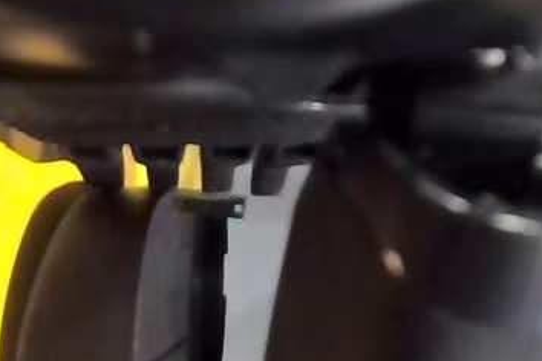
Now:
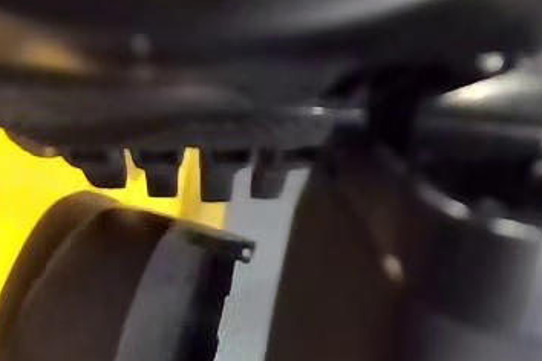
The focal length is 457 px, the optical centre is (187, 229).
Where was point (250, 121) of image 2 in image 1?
on the gripper
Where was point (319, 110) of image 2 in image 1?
on the gripper
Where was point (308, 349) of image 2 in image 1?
on the gripper
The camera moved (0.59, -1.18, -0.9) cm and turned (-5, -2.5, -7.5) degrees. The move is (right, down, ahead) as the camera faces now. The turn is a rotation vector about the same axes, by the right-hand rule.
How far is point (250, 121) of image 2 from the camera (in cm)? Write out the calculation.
Same point in image 1: it moves with the camera, so can't triangulate
Estimated depth ≈ 6.4 cm
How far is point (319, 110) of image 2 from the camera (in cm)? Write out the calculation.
Same point in image 1: it moves with the camera, so can't triangulate
Estimated depth ≈ 6.1 cm
